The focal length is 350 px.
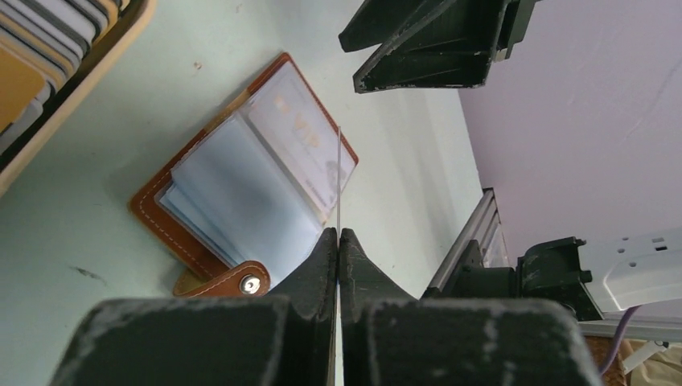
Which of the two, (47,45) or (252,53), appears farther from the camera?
(252,53)

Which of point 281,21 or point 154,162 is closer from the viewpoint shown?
point 154,162

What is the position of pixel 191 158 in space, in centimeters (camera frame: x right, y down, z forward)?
(-7.4, -1.7, 16.8)

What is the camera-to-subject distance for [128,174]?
0.151 m

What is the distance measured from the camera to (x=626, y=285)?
32.5 centimetres

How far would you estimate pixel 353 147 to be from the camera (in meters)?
0.303

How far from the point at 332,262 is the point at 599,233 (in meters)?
0.715

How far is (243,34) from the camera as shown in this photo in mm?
218

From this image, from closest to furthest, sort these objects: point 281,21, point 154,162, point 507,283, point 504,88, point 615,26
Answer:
point 154,162
point 281,21
point 507,283
point 615,26
point 504,88

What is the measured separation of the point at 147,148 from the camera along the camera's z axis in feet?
0.523

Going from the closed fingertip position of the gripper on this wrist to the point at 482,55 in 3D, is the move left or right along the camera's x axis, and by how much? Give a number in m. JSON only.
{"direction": "right", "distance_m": 0.086}

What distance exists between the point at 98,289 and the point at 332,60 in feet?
0.784

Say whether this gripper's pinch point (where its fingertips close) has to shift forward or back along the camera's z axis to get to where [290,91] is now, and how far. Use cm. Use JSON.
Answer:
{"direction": "forward", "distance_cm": 8.1}

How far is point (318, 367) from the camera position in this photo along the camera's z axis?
0.056 meters

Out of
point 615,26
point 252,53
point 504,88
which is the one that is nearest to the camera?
point 252,53

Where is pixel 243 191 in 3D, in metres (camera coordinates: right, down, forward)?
(-0.054, -0.001, 0.189)

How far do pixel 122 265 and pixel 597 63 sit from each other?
69.0cm

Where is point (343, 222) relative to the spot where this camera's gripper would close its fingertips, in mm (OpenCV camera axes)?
(2, 5, 126)

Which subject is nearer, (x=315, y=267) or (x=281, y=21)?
(x=315, y=267)

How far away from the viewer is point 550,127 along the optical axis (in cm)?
61.6

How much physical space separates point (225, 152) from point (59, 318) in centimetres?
9.8

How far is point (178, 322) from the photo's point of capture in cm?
3.2

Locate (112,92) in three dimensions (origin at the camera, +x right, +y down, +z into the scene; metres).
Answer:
(-0.101, -0.045, 0.150)

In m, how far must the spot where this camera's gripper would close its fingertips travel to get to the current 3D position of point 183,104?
0.107

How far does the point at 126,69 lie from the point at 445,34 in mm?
170

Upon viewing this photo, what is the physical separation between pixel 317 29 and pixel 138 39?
157 millimetres

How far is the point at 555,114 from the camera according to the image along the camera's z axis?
605 millimetres
